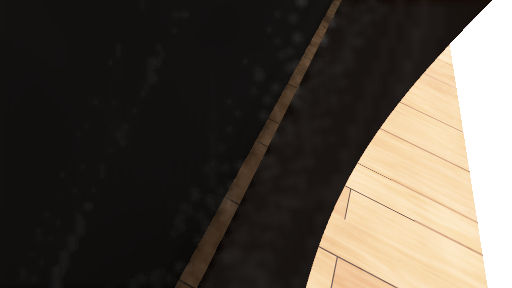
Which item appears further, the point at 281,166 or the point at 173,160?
the point at 173,160

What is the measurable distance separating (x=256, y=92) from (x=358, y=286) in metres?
0.764

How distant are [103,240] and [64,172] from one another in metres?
0.059

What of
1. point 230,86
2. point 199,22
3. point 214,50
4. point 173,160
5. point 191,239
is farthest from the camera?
point 191,239

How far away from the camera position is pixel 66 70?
0.048 m

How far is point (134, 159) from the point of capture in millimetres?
92

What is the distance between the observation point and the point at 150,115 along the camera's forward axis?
8.8 centimetres

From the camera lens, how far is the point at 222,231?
0.678 meters

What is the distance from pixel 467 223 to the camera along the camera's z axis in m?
0.880

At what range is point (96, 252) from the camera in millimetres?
100

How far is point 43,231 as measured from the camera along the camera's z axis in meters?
0.064

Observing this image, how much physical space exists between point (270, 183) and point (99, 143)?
0.062 m

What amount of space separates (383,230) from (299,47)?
776mm

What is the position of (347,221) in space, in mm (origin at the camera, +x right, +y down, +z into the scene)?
(361, 306, 779)

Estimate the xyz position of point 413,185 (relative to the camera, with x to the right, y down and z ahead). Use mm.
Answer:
(736, 194, 922)

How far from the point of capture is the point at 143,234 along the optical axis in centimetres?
14.8

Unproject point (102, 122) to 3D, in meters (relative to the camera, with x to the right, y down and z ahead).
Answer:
(-0.051, -0.007, 0.066)

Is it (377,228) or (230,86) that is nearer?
(230,86)

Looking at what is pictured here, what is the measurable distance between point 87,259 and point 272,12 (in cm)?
22.4

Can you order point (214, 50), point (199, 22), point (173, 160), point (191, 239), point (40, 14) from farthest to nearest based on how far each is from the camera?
point (191, 239), point (173, 160), point (214, 50), point (199, 22), point (40, 14)

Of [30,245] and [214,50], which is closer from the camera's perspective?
[30,245]

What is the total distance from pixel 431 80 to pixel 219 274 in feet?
6.067

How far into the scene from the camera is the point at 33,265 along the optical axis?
0.220ft
